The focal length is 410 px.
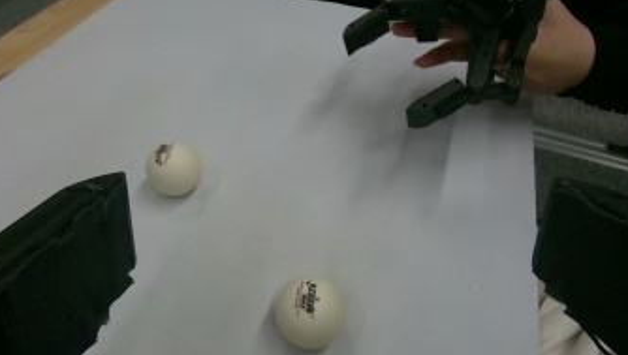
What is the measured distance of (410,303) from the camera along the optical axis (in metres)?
0.261

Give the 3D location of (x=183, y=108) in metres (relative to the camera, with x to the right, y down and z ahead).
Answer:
(-0.122, -0.065, 0.372)

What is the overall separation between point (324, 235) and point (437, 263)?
0.079 meters

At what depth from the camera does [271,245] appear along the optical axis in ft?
0.925

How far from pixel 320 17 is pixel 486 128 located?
0.239m

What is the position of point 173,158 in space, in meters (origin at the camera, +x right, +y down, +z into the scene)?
(-0.098, -0.013, 0.279)

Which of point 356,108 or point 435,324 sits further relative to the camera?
point 356,108

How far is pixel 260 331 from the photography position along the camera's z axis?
24.3cm

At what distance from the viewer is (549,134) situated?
1.304 meters

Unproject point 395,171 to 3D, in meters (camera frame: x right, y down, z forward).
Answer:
(0.066, -0.005, 0.333)

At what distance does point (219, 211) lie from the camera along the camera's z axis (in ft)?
0.978

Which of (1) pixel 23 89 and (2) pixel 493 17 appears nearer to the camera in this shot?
(2) pixel 493 17

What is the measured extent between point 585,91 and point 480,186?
126mm

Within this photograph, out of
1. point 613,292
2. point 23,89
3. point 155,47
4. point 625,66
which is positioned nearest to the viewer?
point 613,292

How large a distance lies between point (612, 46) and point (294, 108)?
262 mm

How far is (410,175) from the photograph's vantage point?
1.089ft

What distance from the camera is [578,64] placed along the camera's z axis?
1.067 ft

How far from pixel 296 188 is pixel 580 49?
0.243 m

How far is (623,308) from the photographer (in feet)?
0.237

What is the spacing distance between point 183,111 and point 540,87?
12.06 inches

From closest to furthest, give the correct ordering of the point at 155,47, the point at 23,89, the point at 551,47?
the point at 551,47
the point at 23,89
the point at 155,47

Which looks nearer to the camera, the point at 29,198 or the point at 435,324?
the point at 435,324

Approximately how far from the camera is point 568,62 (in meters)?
0.321
